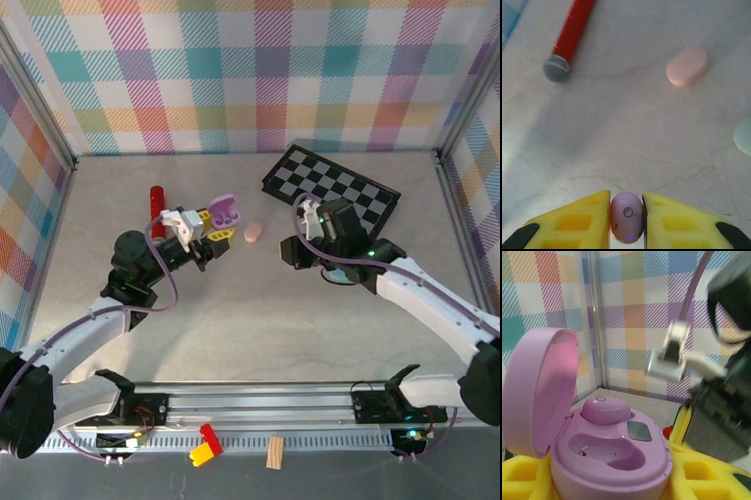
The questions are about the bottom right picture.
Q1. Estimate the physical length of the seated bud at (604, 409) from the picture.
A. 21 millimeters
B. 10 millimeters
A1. A

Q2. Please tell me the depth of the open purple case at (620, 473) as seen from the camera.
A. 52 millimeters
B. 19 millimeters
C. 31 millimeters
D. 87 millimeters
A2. A

